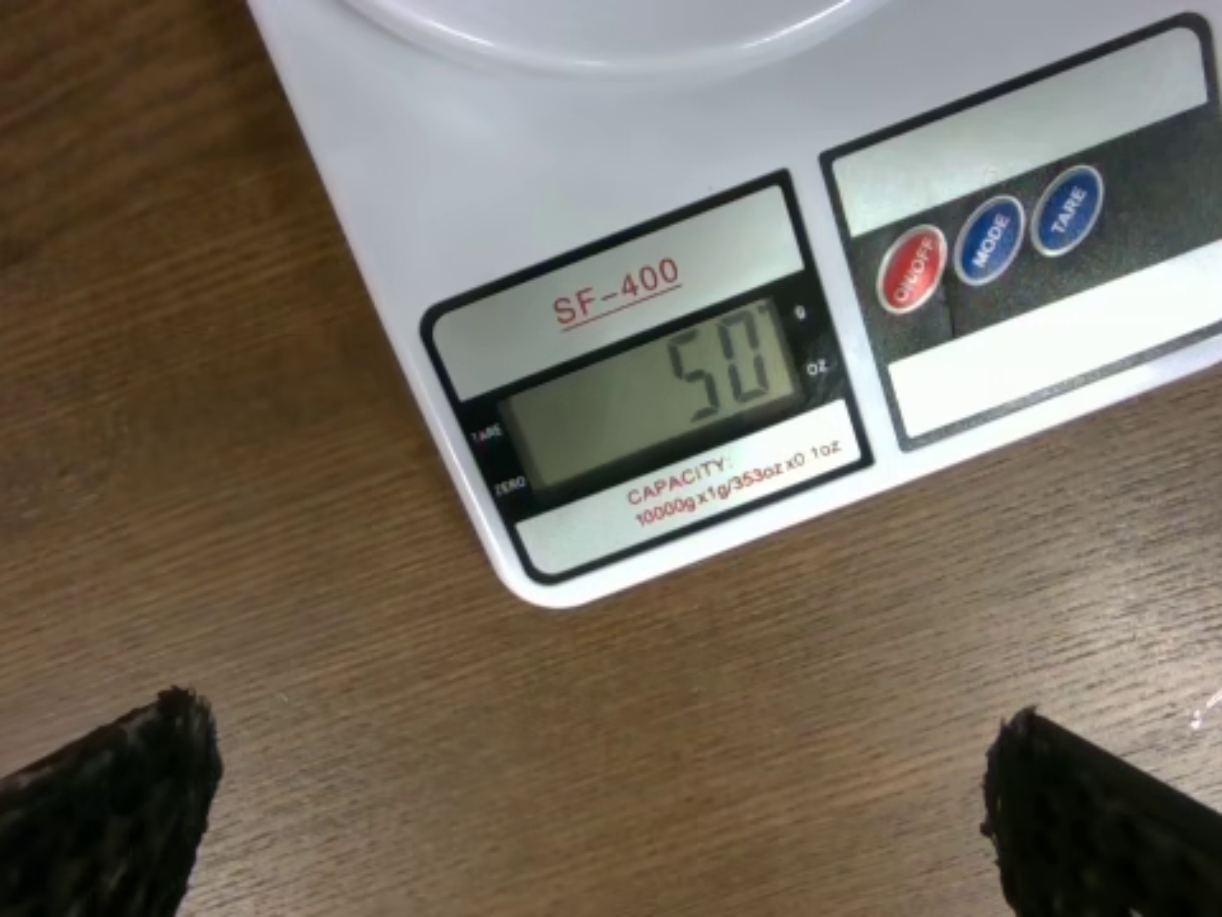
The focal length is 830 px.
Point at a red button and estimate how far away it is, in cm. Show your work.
Pixel: (917, 255)
Opposite edges: (891, 312), (933, 228)
Apparent size = sqrt((933 - 891)^2 + (312 - 228)^2) = 94 px
Physical size ≈ 1.6 cm
Depth = focal length * physical size / apparent size = 830 * 1.6 / 94 = 14.1 cm
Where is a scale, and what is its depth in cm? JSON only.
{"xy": [782, 243], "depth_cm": 14.4}
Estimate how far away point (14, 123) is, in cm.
15.9
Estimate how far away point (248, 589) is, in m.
0.17
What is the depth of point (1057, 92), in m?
0.14
